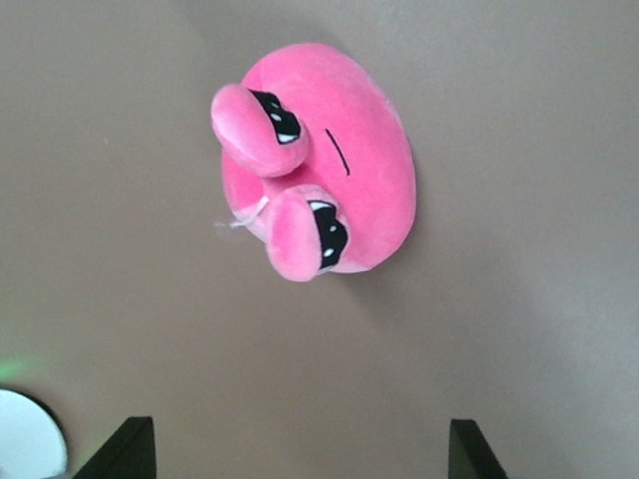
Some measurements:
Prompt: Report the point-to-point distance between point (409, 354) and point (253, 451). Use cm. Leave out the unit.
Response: 21.1

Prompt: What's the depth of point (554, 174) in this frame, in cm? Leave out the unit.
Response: 41.8

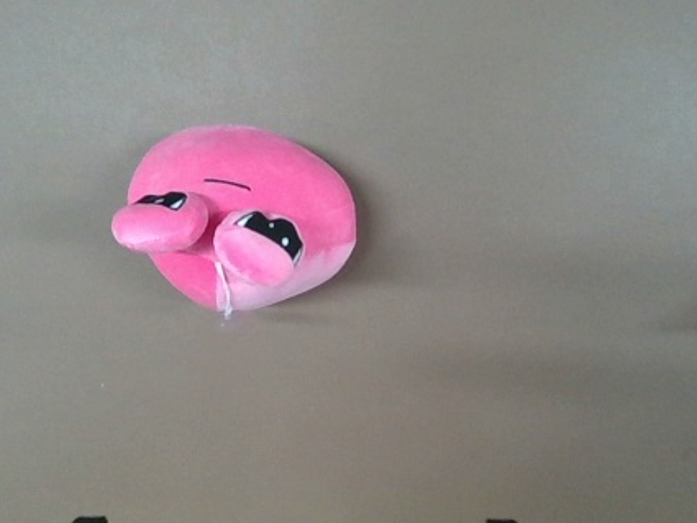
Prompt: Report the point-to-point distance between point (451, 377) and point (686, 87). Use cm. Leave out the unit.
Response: 31.5

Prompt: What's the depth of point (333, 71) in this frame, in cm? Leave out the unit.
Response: 55.5

